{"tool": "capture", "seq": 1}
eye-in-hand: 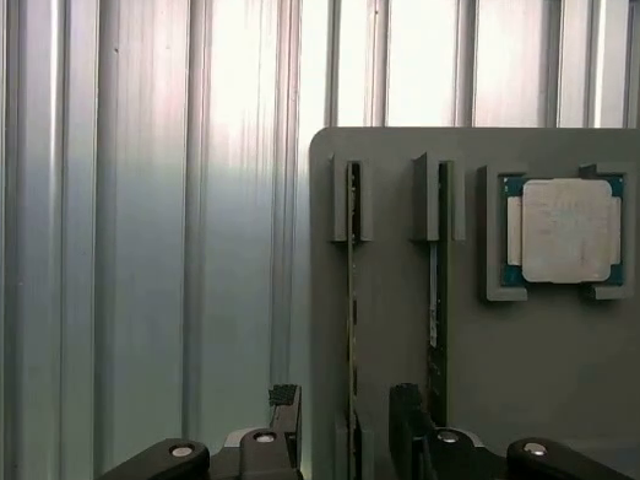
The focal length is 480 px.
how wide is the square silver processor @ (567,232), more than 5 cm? No.
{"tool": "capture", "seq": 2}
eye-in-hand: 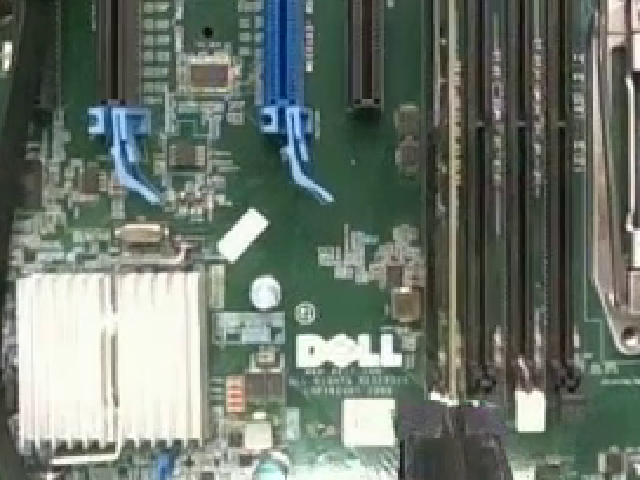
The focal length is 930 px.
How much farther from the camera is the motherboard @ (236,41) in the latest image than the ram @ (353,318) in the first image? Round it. 4 cm.
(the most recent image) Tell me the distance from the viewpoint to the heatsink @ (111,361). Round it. Around 23 cm.
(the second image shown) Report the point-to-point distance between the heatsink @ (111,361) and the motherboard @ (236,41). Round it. Around 8 cm.
